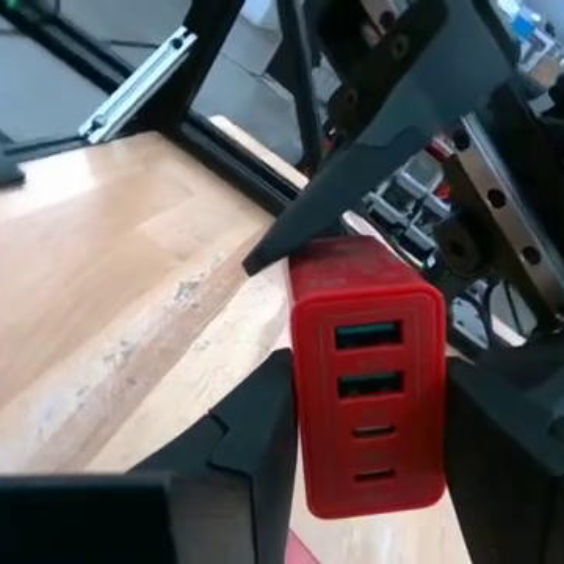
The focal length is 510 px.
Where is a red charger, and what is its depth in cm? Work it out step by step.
Pixel: (368, 314)
Opposite edges: (296, 379), (443, 374)
Span in pixels = √((443 - 296)² + (379 - 374)²) = 147 px
Physical span ≈ 2.6 cm
Distance from the camera = focal length × physical span / span in pixels = 510 × 2.6 / 147 = 9.0 cm
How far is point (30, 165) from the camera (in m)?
0.374
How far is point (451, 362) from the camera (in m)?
0.097
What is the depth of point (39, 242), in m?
0.321
